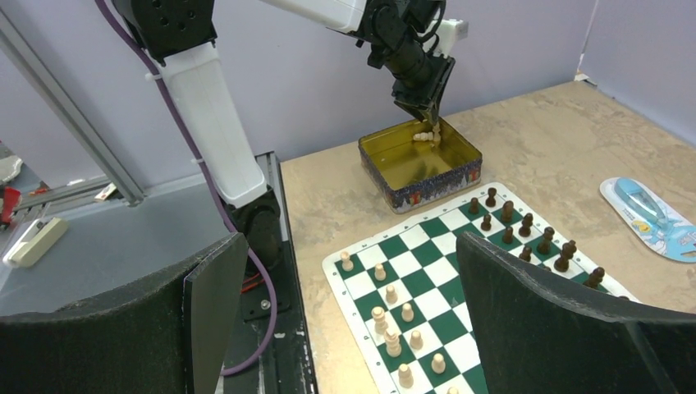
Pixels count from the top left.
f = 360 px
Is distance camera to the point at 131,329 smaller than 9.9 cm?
Yes
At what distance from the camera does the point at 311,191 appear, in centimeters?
About 68.0 cm
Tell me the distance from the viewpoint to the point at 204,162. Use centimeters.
About 41.6 cm
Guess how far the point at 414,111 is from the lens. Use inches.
About 24.9 in
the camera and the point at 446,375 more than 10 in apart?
Yes
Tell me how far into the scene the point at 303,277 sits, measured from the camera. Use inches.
About 21.4 in
